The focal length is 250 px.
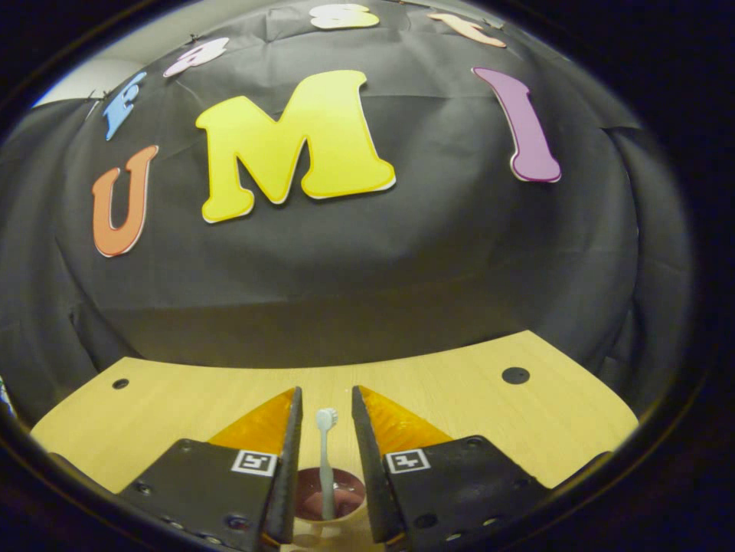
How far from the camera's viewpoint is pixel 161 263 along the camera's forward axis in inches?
14.88

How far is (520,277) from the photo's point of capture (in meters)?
0.432

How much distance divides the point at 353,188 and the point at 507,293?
0.376 meters

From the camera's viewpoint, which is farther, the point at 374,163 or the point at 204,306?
the point at 204,306

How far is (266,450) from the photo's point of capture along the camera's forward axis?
0.216 ft

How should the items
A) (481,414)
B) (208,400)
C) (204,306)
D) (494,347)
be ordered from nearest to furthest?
(481,414)
(208,400)
(204,306)
(494,347)

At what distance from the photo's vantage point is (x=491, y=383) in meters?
0.353

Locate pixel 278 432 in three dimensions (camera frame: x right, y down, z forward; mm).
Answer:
(-37, 80, 83)

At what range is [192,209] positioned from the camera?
366mm

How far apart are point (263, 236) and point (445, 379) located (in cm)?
43.0

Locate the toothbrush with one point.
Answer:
[326,480]

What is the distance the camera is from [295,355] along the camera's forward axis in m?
0.451

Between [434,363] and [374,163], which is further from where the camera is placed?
[434,363]

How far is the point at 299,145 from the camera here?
1.144ft

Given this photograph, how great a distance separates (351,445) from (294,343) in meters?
0.251

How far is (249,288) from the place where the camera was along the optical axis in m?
0.401

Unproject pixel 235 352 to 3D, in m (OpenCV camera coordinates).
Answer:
(-0.274, 0.184, 0.438)

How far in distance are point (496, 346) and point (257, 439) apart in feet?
1.725
